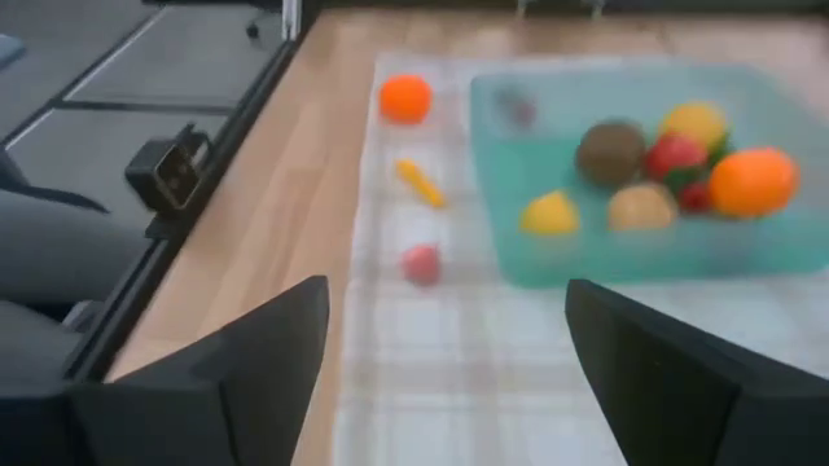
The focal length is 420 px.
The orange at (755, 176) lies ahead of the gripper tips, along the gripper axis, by 7.9 inches.
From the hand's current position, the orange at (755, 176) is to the right.
